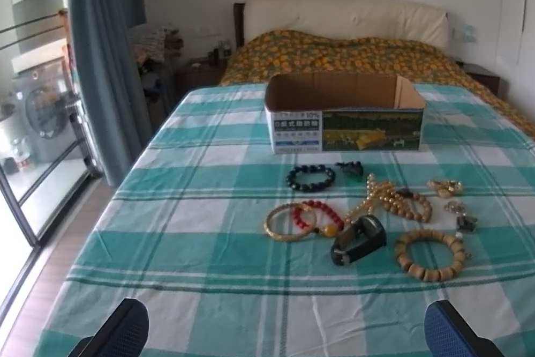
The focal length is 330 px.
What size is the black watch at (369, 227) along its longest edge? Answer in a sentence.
The object referred to as the black watch at (369, 227) is roughly 6.8 centimeters long.

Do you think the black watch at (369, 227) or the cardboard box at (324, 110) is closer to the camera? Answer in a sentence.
Depth-wise, of the black watch at (369, 227) and the cardboard box at (324, 110), the nearer is the black watch.

